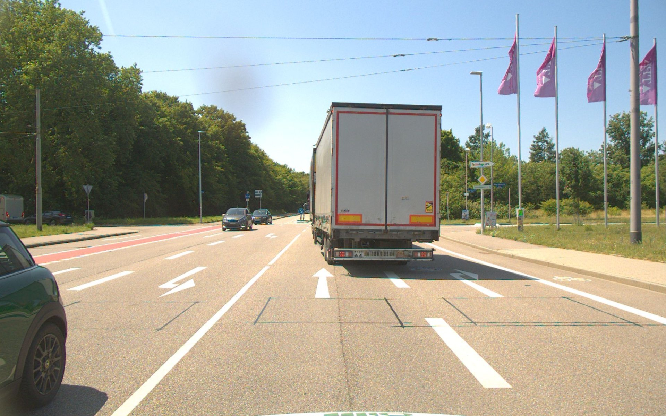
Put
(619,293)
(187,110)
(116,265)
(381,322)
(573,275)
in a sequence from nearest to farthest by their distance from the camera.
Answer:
(381,322) < (619,293) < (573,275) < (116,265) < (187,110)

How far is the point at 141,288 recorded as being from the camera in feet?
34.2

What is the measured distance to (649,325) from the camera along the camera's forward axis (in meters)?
7.26

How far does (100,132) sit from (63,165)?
5.19 meters

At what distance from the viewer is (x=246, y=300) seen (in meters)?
9.14

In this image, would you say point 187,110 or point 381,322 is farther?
point 187,110

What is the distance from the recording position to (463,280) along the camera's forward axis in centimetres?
1183

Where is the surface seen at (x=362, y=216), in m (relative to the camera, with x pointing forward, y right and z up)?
(12.21, 0.52, -0.25)

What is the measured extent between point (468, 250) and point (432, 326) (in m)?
15.1

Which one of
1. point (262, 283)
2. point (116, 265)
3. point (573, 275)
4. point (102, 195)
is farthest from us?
point (102, 195)

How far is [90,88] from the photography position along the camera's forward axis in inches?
2132

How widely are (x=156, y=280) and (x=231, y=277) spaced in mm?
1534

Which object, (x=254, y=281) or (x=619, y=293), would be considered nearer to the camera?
(x=619, y=293)

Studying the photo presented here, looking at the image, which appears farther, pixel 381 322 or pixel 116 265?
pixel 116 265

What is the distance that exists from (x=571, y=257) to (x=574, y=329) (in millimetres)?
10217

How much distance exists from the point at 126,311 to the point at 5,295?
4.54 meters

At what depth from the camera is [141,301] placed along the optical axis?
9.00 metres

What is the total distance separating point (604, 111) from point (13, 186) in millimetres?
54262

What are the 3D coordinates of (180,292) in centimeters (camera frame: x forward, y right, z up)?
(995, -280, -149)

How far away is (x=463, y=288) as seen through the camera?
10573 mm

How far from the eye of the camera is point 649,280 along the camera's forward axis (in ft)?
36.5

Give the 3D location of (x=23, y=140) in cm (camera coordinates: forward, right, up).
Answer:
(5329, -2996, 583)

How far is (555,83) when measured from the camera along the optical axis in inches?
1379
